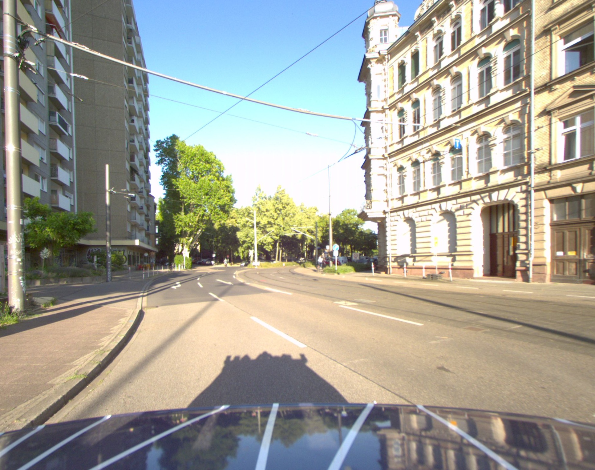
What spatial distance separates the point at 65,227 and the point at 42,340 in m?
16.0

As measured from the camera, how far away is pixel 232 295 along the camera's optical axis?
12.5 m

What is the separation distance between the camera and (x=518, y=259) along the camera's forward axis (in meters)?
14.9

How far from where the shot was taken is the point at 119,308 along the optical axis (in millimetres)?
9318

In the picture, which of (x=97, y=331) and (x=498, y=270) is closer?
(x=97, y=331)

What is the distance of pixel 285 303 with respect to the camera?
1005 centimetres

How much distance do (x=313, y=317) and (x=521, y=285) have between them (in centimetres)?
1221

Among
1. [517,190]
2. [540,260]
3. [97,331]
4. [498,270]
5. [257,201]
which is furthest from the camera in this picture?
[257,201]

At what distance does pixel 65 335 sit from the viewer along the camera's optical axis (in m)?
5.59

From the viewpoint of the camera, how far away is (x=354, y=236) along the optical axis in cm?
7352

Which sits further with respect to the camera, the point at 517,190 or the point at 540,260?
the point at 517,190

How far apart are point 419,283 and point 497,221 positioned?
539 centimetres

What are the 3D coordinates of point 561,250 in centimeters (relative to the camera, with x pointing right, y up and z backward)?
(1187, -77, -1371)

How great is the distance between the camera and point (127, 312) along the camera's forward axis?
8.75m

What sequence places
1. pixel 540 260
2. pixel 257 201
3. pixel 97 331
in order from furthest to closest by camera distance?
pixel 257 201
pixel 540 260
pixel 97 331

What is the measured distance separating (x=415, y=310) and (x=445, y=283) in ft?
30.8

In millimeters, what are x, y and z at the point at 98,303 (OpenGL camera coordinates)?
(-7801, -2647, -10136)

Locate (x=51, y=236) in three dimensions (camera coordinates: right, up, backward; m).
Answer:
(-15.82, -0.07, -16.87)

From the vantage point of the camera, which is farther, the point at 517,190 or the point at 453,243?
the point at 453,243

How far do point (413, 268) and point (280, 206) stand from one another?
43.5m

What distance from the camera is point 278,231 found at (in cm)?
6029

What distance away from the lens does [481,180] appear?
667 inches

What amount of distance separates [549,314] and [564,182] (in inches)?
342
